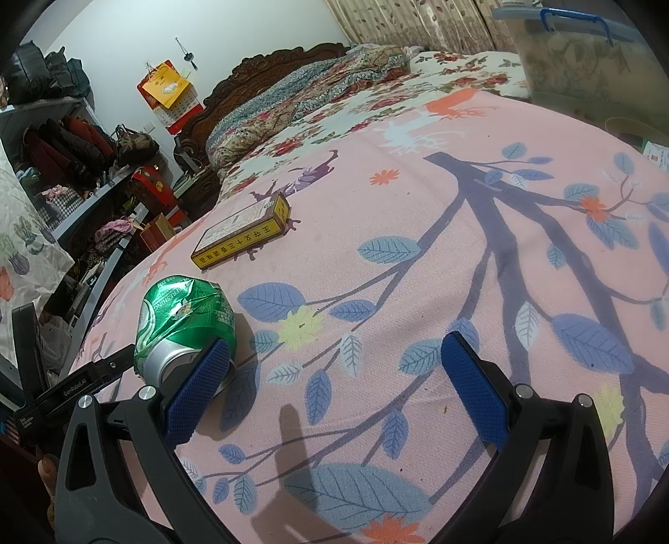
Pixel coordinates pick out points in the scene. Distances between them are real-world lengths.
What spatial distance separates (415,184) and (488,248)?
10.4 cm

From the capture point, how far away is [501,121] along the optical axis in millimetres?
246

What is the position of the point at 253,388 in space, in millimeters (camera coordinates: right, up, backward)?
(-51, -76, -146)

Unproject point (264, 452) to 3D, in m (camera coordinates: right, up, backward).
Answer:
(-0.039, -0.101, -0.113)

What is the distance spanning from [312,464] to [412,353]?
0.249 ft

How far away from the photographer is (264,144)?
1178 mm

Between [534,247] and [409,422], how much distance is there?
122 mm

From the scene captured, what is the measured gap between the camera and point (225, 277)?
0.824 ft

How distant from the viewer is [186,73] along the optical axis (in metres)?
1.444

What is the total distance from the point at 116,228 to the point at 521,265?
182.0cm

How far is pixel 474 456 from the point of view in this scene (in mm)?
74

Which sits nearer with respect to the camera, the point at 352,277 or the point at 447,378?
the point at 447,378

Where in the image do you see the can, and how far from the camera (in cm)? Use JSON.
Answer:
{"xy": [185, 322], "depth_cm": 13.9}

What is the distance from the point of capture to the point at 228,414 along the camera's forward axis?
138mm

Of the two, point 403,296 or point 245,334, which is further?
point 245,334

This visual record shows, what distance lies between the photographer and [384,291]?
0.506 ft

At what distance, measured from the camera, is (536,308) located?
0.101 metres

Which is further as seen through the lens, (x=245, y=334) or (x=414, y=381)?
(x=245, y=334)
